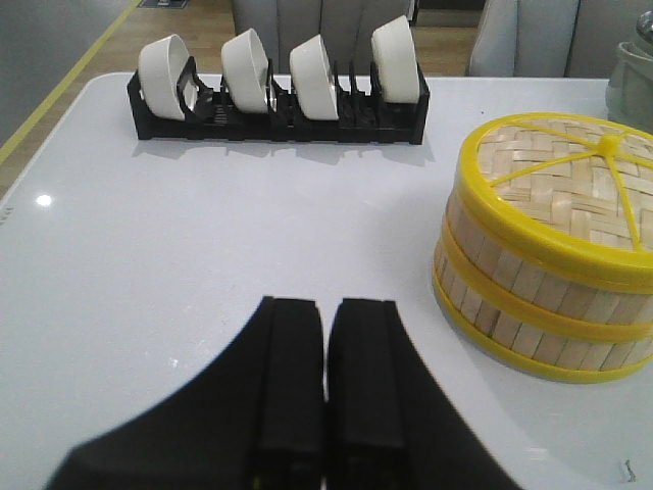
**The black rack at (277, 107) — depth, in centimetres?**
Approximately 71.8 cm.

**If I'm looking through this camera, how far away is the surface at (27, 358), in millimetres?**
Approximately 427 mm.

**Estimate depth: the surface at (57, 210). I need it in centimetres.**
Approximately 57.7 cm.

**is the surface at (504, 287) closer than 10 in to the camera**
No.

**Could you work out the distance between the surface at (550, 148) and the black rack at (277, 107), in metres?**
Approximately 0.403 m.

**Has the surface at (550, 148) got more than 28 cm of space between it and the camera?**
Yes.

